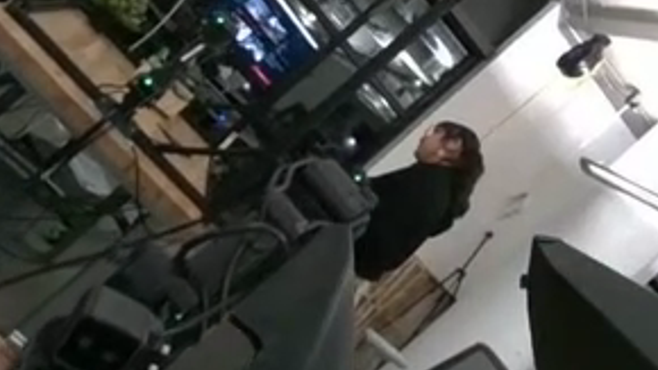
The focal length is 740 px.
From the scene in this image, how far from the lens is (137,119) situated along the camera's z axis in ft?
7.183

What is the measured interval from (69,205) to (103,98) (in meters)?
1.331

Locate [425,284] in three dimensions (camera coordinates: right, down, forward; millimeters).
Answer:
(740, 754, 5589)

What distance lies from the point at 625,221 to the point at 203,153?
12.800 feet

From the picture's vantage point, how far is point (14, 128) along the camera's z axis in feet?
11.297

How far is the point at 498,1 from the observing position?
569.8 cm

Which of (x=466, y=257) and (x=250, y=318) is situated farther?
(x=466, y=257)

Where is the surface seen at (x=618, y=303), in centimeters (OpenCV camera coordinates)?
(3.2, 1.3, 7.9)

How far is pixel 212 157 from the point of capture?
2.557 m

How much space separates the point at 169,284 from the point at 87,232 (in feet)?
9.643

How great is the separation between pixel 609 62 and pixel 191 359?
583.8cm

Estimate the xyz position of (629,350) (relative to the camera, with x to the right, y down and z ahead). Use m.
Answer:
(0.029, 0.016, 0.070)

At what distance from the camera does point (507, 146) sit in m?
5.548

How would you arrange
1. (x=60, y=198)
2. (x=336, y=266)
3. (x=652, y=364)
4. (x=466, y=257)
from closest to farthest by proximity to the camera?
(x=652, y=364)
(x=336, y=266)
(x=60, y=198)
(x=466, y=257)

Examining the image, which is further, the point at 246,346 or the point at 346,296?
the point at 346,296

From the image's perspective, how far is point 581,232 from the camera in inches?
211.65

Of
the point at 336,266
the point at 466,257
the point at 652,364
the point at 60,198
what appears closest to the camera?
the point at 652,364

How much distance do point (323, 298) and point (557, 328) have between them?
0.030m

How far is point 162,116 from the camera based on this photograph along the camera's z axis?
2419mm

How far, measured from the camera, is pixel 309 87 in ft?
11.606

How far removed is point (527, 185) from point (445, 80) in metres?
1.031

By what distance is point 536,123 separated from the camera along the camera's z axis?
18.175ft

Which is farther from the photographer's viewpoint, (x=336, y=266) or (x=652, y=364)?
(x=336, y=266)
